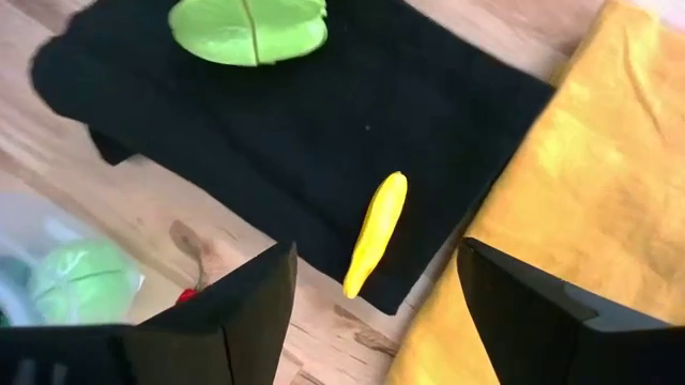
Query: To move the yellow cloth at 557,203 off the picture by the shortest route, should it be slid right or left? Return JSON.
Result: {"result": "right"}
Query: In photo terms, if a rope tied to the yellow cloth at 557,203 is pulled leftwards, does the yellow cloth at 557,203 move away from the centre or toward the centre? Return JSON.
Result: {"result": "toward the centre"}
